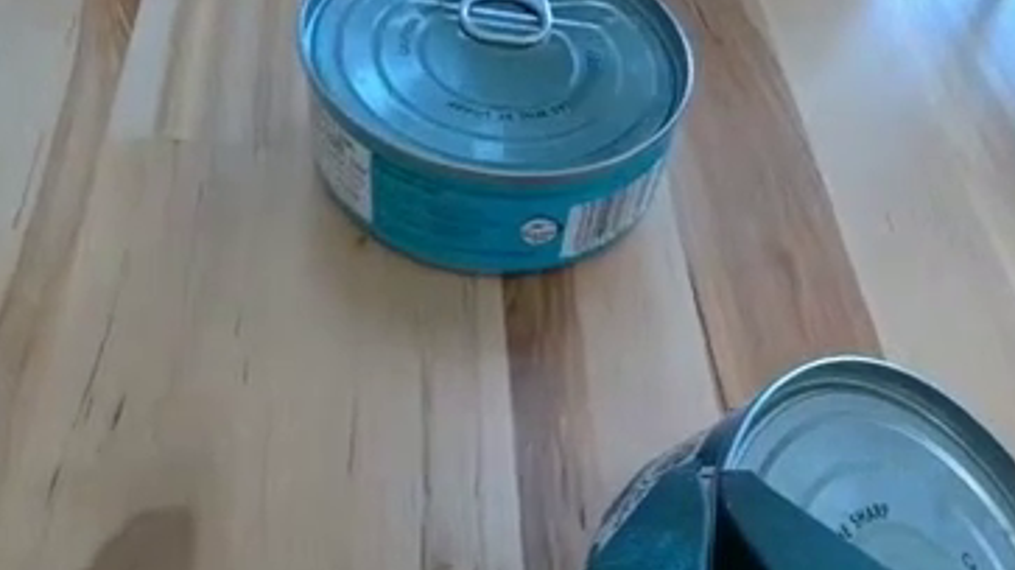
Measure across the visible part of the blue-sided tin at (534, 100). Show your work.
Physical size ≈ 7.8 cm
Opposite edges: (314, 100), (686, 100)
Apparent size = 686 − 314 = 372 px
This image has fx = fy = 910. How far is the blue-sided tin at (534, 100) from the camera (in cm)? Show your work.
Distance = focal length × physical size / apparent size = 910 × 7.8 / 372 = 19.1 cm
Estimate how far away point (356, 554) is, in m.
0.163
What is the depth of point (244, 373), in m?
0.179
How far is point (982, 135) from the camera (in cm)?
27.4
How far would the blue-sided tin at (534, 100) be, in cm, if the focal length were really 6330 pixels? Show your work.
Distance = focal length × physical size / apparent size = 6330 × 7.8 / 372 = 132.7 cm
